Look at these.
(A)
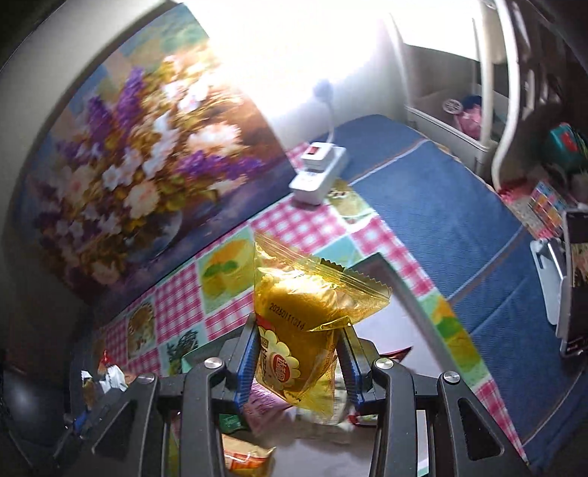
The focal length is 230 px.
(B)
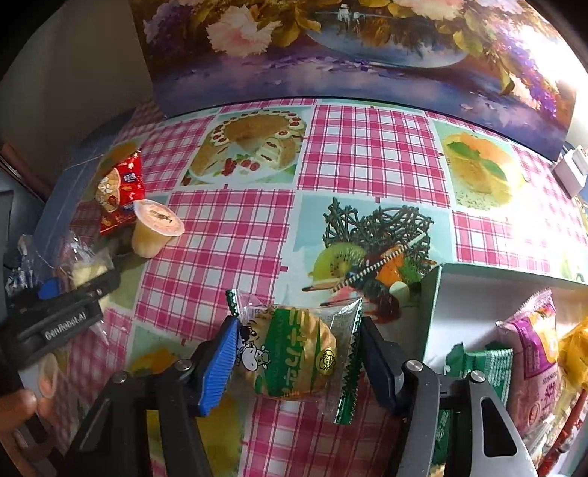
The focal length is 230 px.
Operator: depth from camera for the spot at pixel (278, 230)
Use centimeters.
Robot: Roughly 16 centimeters from the viewpoint.
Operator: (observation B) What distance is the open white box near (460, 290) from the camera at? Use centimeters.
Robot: Looks like 11 centimeters.
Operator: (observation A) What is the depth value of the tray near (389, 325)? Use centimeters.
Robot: Close to 21 centimeters.
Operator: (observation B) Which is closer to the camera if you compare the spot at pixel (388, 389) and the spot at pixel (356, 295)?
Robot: The spot at pixel (388, 389), by the look of it.
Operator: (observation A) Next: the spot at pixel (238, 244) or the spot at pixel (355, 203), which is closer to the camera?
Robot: the spot at pixel (355, 203)
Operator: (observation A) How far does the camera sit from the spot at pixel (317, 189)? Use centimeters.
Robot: Close to 33 centimeters.
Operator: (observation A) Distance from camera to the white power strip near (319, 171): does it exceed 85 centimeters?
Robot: No
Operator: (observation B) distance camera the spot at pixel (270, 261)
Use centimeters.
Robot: About 15 centimeters from the camera.
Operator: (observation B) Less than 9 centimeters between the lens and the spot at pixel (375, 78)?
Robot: No
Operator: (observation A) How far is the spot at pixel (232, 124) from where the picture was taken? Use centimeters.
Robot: About 31 centimeters from the camera.
